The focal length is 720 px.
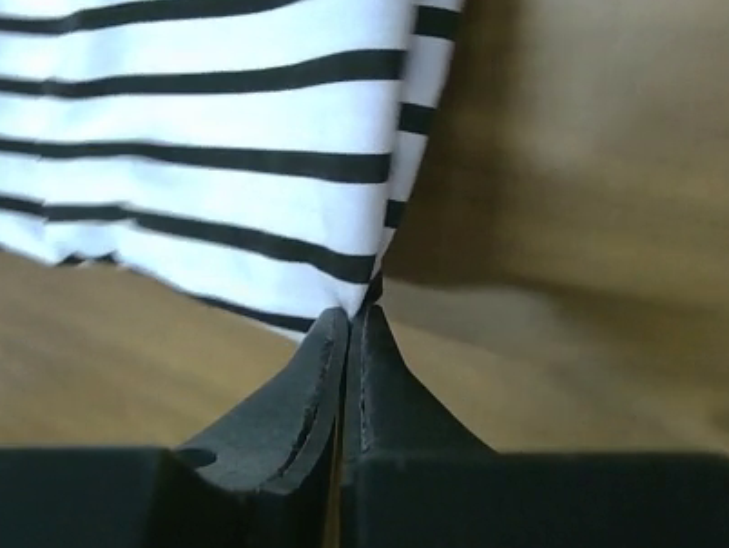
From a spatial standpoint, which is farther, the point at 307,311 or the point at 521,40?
the point at 307,311

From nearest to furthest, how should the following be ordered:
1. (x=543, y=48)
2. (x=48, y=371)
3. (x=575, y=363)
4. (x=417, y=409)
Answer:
(x=417, y=409)
(x=543, y=48)
(x=575, y=363)
(x=48, y=371)

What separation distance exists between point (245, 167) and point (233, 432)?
0.099 metres

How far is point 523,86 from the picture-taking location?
147 millimetres

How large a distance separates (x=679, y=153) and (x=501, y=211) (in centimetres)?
4.1

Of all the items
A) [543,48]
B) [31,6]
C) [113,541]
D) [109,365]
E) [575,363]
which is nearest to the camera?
[113,541]

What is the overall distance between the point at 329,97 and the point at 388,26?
2.1 cm

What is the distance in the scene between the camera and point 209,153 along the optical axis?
0.179m

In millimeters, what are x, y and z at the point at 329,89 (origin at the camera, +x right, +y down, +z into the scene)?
(-8, -40, 153)

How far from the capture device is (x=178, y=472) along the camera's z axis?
3.7 cm

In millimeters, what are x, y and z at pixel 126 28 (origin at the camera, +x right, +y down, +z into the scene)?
(-63, -65, 188)

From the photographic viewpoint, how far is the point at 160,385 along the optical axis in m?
0.267

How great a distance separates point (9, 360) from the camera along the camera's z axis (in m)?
0.337

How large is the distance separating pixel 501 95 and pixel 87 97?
0.119 metres

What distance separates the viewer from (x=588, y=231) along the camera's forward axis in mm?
150

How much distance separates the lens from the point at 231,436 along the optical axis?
83 millimetres

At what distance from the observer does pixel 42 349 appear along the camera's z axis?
314 millimetres

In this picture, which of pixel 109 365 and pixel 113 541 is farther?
pixel 109 365

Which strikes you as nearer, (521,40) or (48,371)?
(521,40)

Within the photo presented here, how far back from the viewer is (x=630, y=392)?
0.157m

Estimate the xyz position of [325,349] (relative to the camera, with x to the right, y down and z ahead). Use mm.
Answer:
(-6, 12, 117)

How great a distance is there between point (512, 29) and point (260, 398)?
0.093m

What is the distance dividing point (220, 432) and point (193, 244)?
10.8 cm
